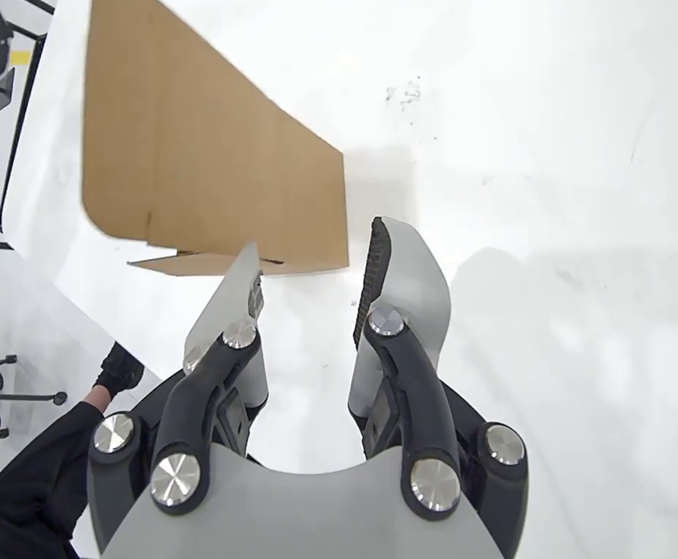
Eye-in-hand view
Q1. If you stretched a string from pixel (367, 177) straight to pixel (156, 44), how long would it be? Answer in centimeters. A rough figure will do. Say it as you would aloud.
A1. Sixteen centimetres

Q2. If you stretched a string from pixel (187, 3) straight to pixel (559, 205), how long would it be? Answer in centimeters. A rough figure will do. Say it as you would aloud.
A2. Thirty-nine centimetres

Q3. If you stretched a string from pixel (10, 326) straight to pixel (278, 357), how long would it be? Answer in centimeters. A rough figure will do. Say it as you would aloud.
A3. Two hundred twenty-nine centimetres

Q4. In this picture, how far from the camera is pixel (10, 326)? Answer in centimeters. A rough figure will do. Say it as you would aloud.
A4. One hundred seventy-six centimetres

